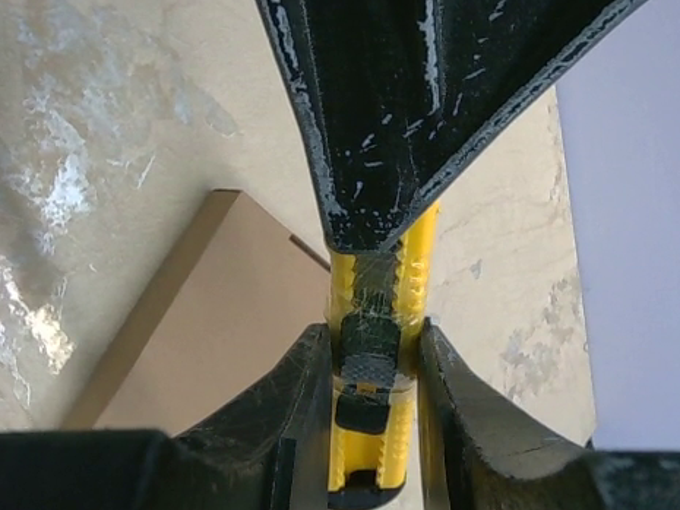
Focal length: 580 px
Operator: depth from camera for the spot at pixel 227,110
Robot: ~0.332 m
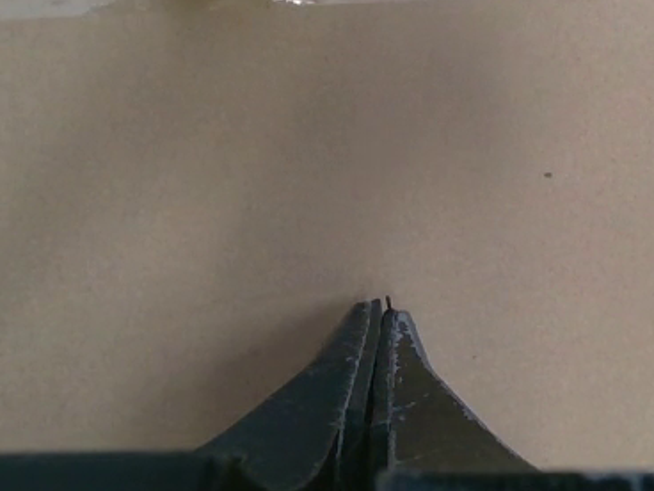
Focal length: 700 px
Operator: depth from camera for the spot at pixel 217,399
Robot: ~0.147 m
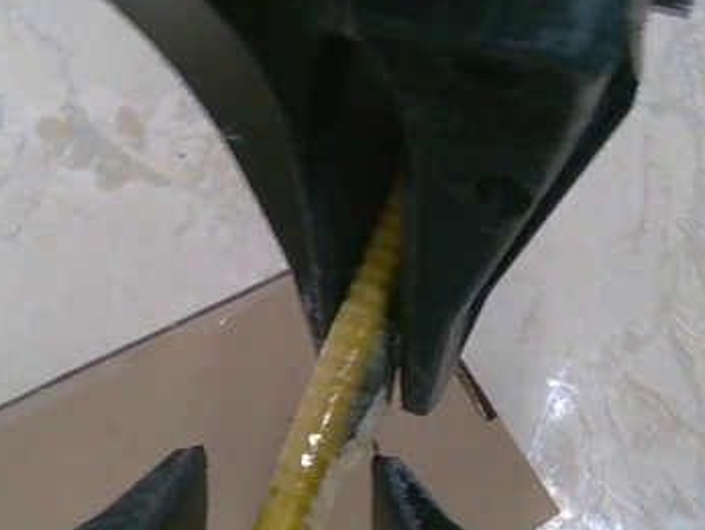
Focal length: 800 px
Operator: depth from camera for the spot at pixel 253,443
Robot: ~0.283 m
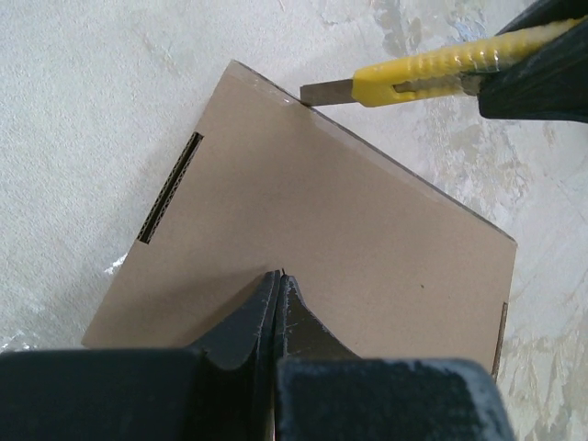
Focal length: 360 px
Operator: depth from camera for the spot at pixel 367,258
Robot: ~0.176 m
